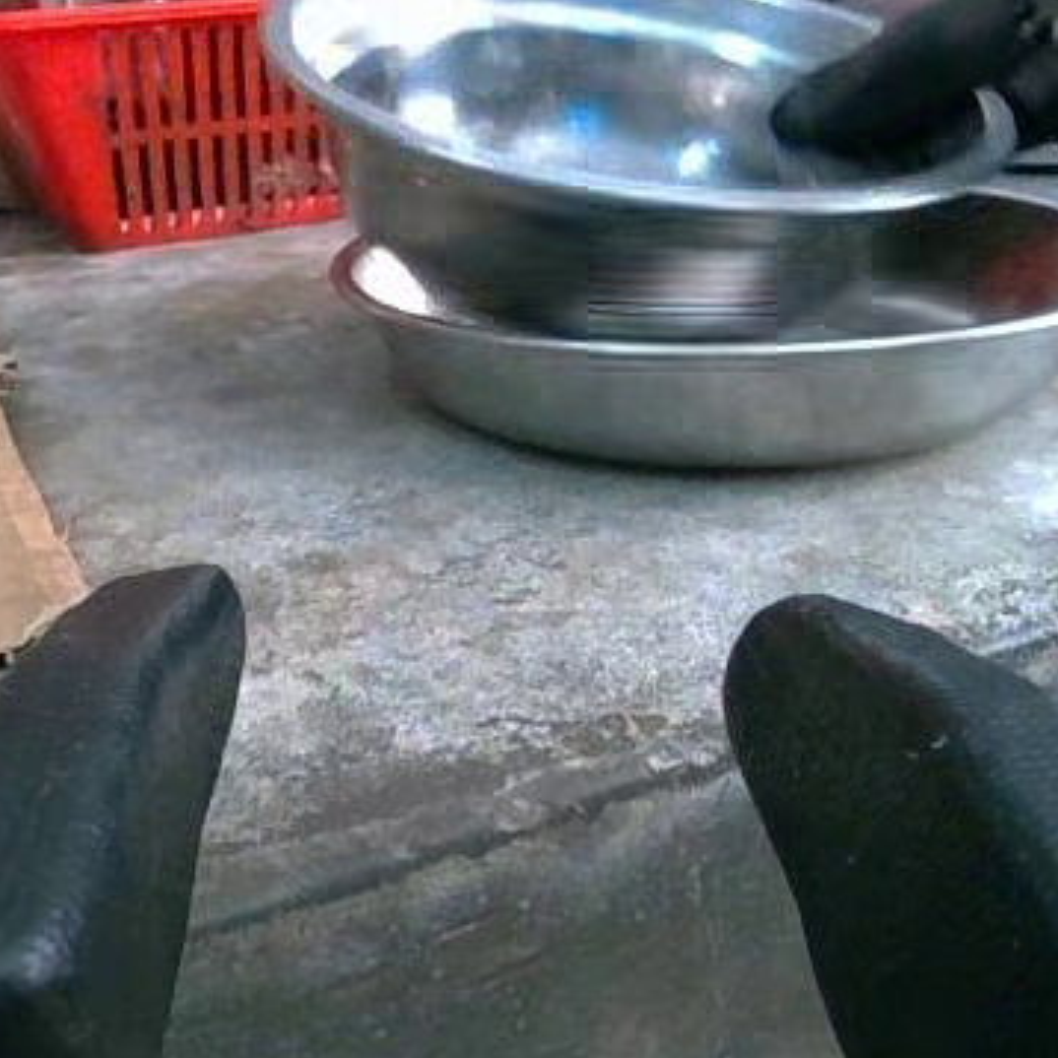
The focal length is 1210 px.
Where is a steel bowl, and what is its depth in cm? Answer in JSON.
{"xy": [548, 116], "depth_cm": 28.8}
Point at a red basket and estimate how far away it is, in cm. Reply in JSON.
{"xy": [140, 116], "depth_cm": 41.6}
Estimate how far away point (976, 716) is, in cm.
7.4
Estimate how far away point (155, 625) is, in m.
0.088
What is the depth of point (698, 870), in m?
0.153
